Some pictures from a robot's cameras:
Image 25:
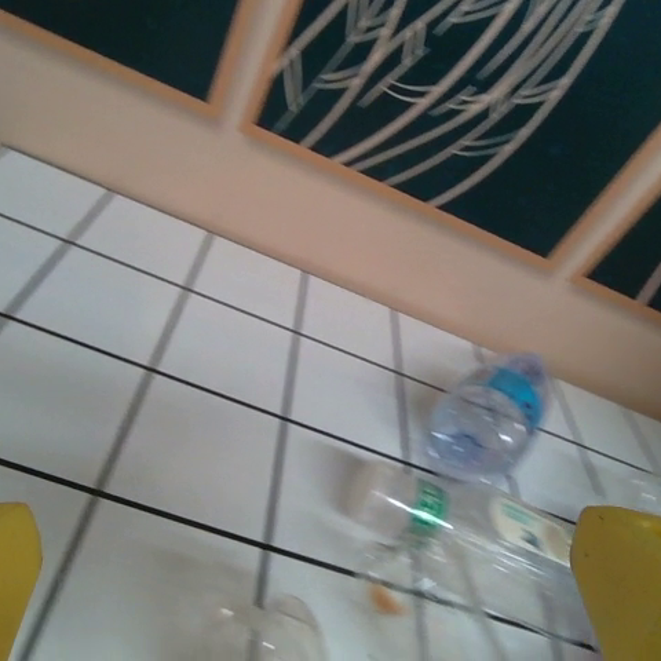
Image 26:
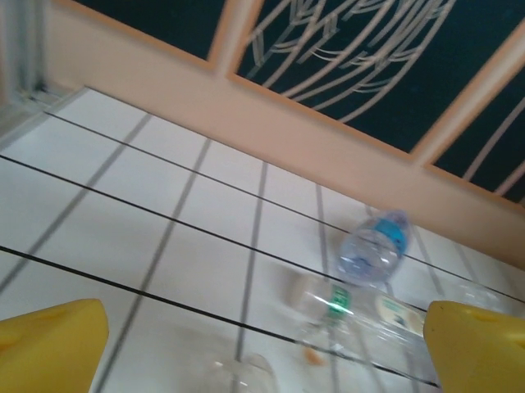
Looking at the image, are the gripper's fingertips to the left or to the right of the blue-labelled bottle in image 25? left
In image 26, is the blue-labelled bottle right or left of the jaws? right
